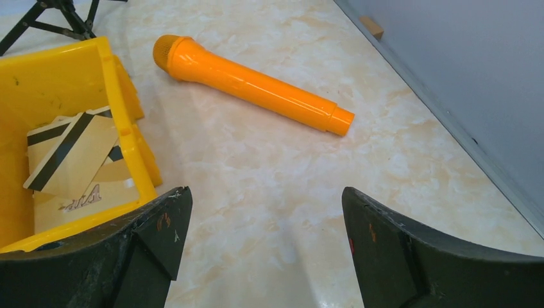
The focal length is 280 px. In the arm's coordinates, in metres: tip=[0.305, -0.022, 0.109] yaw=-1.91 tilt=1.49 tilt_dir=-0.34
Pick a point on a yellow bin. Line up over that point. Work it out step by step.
Yellow bin: at (59, 81)
Going straight down, the gripper lands at: (269, 250)
Gap right in the picture ≈ -0.197 m
Gap up in the picture ≈ 0.137 m
Picture right, in the arm's axes = (cos(yaw), sin(yaw)) = (cos(-1.91), sin(-1.91)) = (-0.333, -0.943)
Picture up, in the arm's axes = (-sin(yaw), cos(yaw)) = (0.943, -0.333)
Move = gap right × picture right + gap up × picture up = -0.197 × (-0.333, -0.943) + 0.137 × (0.943, -0.333) = (0.195, 0.140) m
Target = tip + move = (0.305, -0.022) + (0.195, 0.140) = (0.500, 0.118) m
Distance to move = √(0.195² + 0.140²) = 0.240 m
Lined up before the move (within 0.02 m)? 0.240 ≥ 0.02, so no
